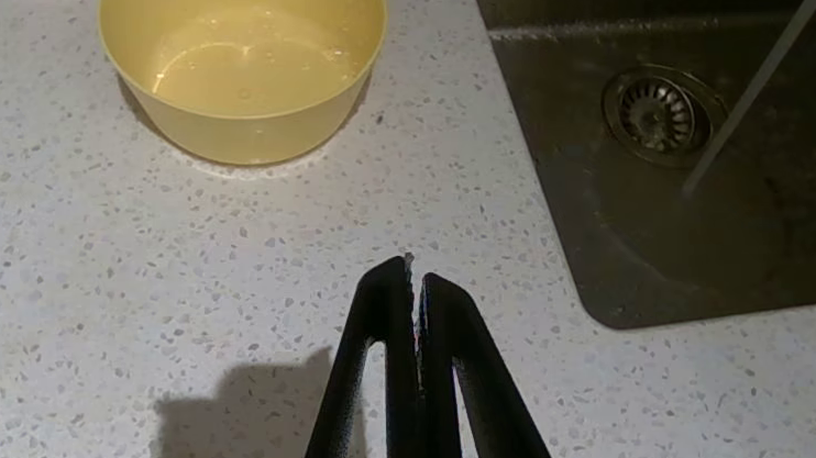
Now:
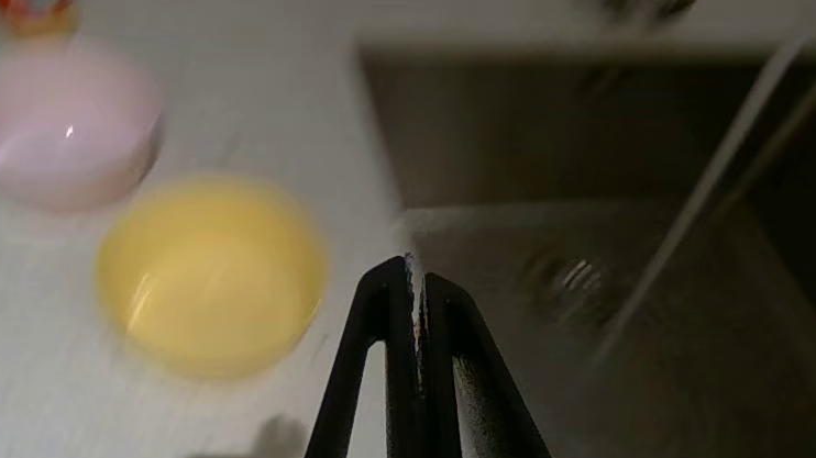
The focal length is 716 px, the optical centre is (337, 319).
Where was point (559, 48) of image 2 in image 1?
out of view
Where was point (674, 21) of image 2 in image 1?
out of view
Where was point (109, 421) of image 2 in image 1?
[127, 208]
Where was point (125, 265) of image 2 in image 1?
[139, 24]
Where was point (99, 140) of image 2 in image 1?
out of view
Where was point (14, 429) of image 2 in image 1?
[15, 218]
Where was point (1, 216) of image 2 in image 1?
out of view
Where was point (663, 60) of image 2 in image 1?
out of view
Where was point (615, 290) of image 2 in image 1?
[712, 110]
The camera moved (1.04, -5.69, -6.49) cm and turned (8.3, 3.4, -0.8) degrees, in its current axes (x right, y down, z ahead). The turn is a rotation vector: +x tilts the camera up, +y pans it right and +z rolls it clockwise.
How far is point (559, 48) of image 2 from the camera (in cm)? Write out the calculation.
Match in image 1: out of view, so can't triangulate
Estimated depth ≈ 61.5 cm
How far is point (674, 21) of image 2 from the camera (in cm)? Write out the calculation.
Match in image 1: out of view, so can't triangulate
Estimated depth ≈ 64.0 cm
